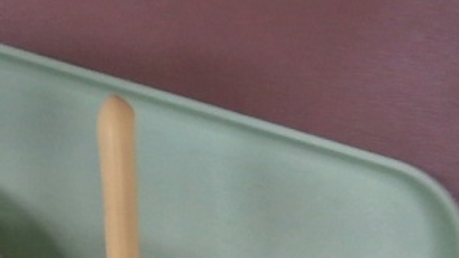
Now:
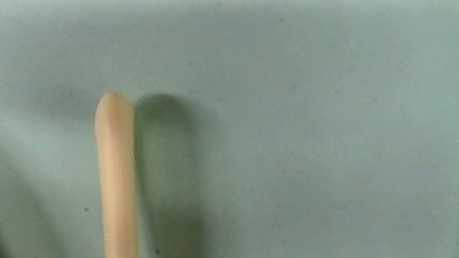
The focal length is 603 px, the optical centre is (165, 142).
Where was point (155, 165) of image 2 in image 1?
out of view
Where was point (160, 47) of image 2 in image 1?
[210, 206]
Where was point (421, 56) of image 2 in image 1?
[385, 246]
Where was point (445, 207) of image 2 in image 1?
out of view
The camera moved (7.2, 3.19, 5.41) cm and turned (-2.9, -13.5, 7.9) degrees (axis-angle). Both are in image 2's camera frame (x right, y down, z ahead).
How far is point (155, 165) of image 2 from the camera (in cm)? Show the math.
Match in image 1: out of view, so can't triangulate
Estimated depth ≈ 16.5 cm
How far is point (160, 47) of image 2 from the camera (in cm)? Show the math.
Match in image 1: (210, 206)
Lens distortion: small
Without the rotation = (210, 206) rotated by (2.9, 13.5, -7.9) degrees = (364, 160)
Parallax in x = 364 - 160 = 204 px
Pixels from centre = 364 - 165 = 199 px
Depth = (focal length * move right - pixels from centre * move ahead) / parallax = (603 * 7.2 - 199 * 5.41) / 204 = (4341.6 - 1076.59) / 204 = 3265.01 / 204 = 16.0 cm
